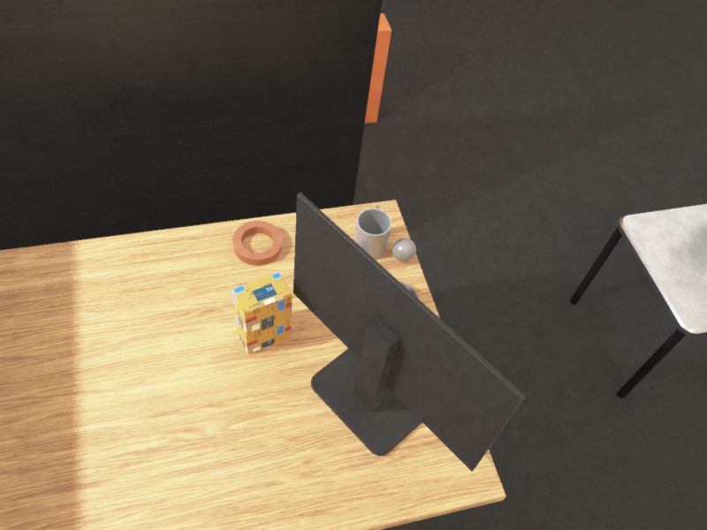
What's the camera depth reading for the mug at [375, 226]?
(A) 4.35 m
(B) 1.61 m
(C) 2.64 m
B
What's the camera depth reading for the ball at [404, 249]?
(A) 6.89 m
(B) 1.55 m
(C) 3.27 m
B
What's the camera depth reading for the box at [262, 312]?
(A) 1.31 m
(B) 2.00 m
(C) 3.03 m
A
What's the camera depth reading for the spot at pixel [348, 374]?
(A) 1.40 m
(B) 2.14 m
A
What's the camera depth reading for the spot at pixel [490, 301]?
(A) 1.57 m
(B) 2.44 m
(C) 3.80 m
B
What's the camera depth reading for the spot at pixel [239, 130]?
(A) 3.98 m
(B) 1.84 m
B
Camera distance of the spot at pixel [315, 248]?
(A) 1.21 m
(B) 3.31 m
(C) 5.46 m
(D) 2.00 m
A
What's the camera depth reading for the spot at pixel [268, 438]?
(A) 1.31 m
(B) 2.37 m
A
